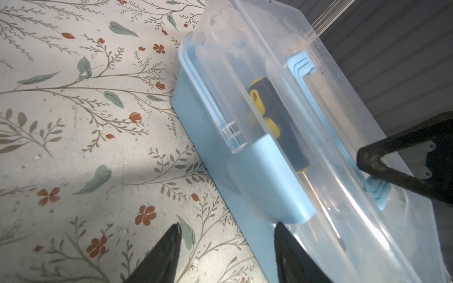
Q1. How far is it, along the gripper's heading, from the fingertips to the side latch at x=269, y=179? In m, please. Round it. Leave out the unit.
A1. 0.01

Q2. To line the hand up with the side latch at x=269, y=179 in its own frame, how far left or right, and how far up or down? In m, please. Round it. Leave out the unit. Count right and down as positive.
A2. [0.03, -0.03]

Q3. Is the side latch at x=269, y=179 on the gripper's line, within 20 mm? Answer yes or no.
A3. No

